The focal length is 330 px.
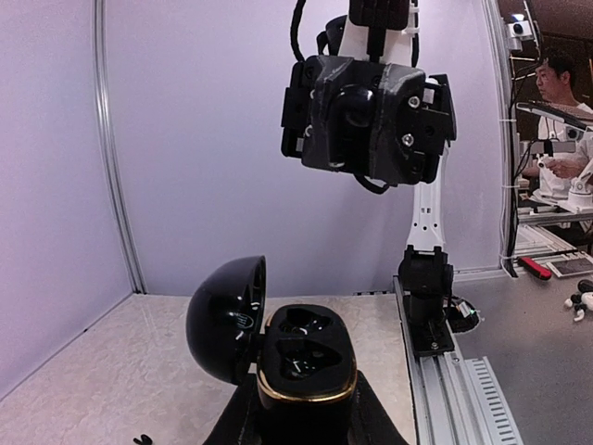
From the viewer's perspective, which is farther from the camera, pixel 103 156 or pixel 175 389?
pixel 103 156

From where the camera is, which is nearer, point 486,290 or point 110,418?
point 110,418

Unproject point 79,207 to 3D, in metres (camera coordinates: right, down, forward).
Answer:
(-0.557, -0.041, 0.710)

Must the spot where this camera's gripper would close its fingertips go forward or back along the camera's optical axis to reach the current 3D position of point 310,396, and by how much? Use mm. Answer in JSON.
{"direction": "back", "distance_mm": 33}

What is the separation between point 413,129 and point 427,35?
2.000ft

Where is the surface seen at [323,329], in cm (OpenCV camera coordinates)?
(0.7, 2.8, 8.2)

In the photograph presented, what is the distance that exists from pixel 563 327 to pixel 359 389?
60.1 cm

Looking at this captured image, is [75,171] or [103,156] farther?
[103,156]

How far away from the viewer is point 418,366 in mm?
453

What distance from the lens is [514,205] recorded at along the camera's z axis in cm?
64.9

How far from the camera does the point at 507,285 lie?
2.040 ft

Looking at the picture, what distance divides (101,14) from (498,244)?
4.143 feet

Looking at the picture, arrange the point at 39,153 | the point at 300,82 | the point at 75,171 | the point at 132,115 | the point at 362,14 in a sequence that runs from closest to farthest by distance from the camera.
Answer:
the point at 362,14
the point at 300,82
the point at 39,153
the point at 75,171
the point at 132,115

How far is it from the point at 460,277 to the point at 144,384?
27.67 inches

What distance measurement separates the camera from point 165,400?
1.422 ft

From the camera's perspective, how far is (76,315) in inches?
26.02

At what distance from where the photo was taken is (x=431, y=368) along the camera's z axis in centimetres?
44.0

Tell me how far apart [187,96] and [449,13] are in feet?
2.164

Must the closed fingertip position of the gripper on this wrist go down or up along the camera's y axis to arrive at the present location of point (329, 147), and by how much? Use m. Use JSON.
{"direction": "up", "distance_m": 0.089}

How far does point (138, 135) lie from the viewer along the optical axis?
79.4 cm

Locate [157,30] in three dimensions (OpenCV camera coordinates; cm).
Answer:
(-37.1, -51.0, 70.7)

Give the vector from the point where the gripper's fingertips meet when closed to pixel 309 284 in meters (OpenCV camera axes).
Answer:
(0.030, 0.103, 0.722)

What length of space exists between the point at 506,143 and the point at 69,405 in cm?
101.1

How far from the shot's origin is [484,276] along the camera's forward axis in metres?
0.680

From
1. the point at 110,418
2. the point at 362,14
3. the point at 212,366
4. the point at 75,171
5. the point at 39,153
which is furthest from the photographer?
the point at 75,171

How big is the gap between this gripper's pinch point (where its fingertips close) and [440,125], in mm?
157

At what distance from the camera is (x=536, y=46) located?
532 millimetres
